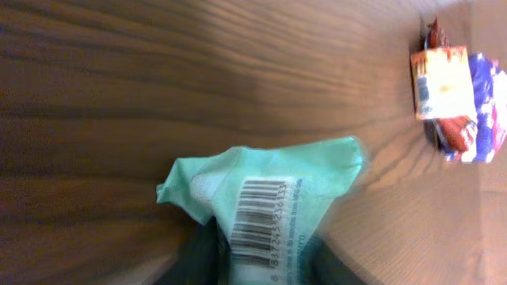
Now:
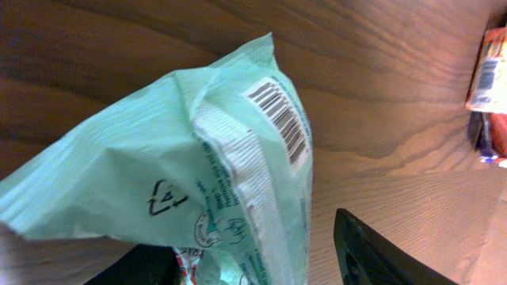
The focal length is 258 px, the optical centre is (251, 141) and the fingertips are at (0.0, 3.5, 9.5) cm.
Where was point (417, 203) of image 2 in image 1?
[405, 209]
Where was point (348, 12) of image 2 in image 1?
[297, 71]
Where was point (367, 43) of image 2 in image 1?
[319, 88]
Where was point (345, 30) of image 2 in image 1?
[297, 84]
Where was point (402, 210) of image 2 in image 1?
[391, 219]
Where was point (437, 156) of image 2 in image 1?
[407, 163]
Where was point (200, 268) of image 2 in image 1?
out of view
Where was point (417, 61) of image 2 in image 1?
[364, 91]
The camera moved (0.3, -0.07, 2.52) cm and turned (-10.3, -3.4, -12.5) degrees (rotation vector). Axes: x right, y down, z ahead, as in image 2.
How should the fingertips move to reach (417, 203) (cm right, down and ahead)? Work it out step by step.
Match in image 1: (405, 209)
Lens distortion: small, but the shift is too small to rely on once the turn is undone
Depth ≈ 23.7 cm
Right of the camera ≈ 15.5 cm
Down from the camera ≈ 5.8 cm
Offset = (right, down, depth) − fingertips = (15.5, 5.8, 23.7) − (0.0, 3.5, 9.5) = (15.5, 2.3, 14.2) cm
Between the fingers? no
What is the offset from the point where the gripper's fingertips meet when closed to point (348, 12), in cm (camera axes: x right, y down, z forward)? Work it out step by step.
Match in image 1: (297, 71)
Lens distortion: small
Corrected for the turn = (297, 71) rotated by (10.3, 3.4, 12.5) degrees = (337, 32)
Shift in y = 32 − 12 = 20 px
Pixels from centre = 32 − 141 = -109 px
Depth = (focal length × move down − pixels from centre × move ahead) ÷ shift = (258 × (-0.07) − (-109) × 2.52) ÷ 20 = (-18.06 − (-274.68)) ÷ 20 = 256.62 ÷ 20 = 12.8 cm
Right of the camera = (x − centre x) × depth ÷ focal length = (348 − 251) × 12.8 ÷ 258 = 4.8 cm
Down from the camera = (y − centre y) × depth ÷ focal length = (12 − 141) × 12.8 ÷ 258 = -6.4 cm
Offset = (right, down, depth) − fingertips = (4.8, -6.4, 12.8) − (0.0, 3.5, 9.5) = (4.8, -9.9, 3.3) cm
Between the fingers? no
